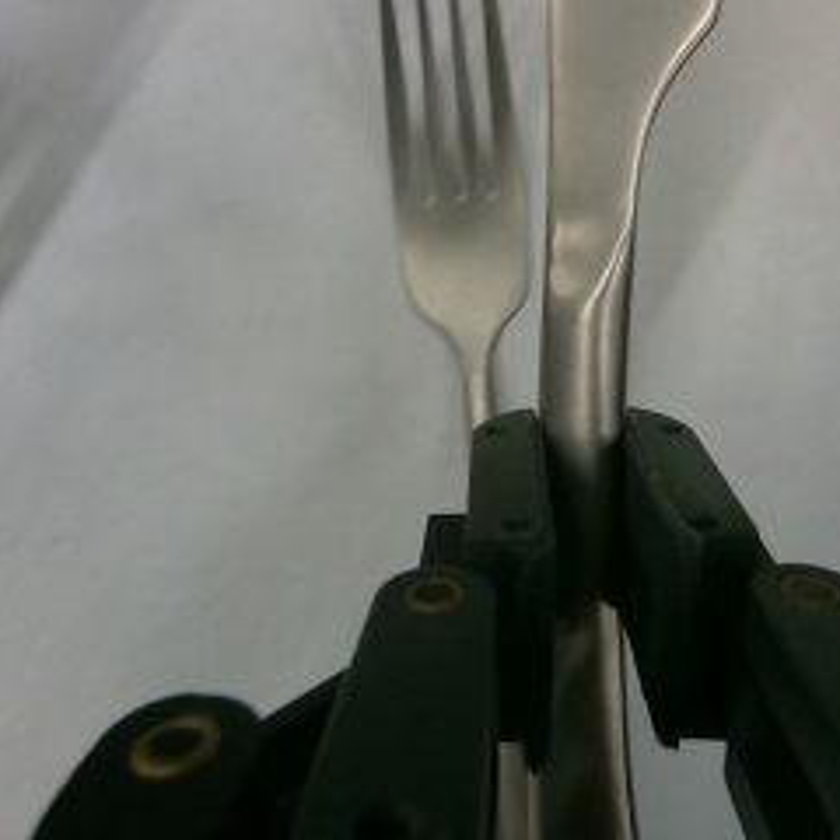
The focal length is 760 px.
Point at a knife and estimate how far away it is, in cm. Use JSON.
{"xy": [596, 264], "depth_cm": 8.9}
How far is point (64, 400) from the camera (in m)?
0.138
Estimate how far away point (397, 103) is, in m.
0.142
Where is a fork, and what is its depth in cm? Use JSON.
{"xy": [463, 194], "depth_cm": 14.1}
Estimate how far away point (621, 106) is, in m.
0.089
